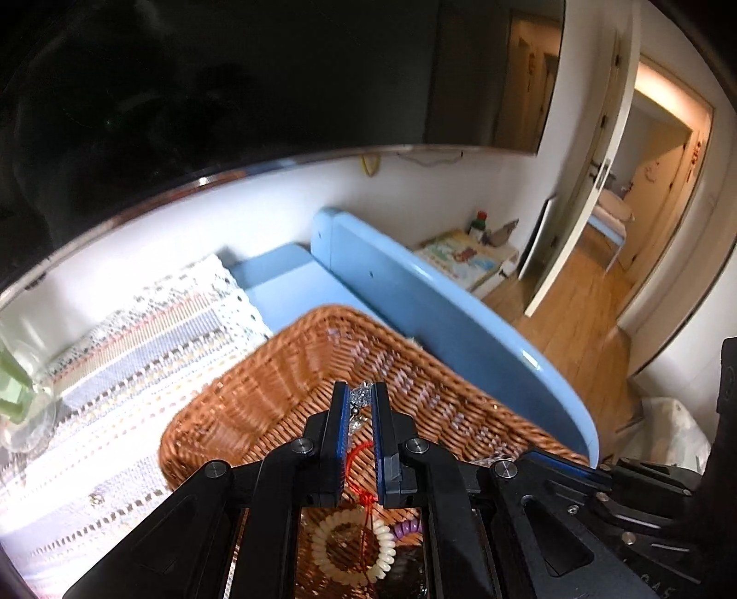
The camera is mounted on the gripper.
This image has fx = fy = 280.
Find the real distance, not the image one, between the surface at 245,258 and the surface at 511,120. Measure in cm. 51.0 cm
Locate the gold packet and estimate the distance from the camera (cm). I can't answer that: there isn't a gold packet in the photo.
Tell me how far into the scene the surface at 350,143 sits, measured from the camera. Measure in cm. 22.7 cm
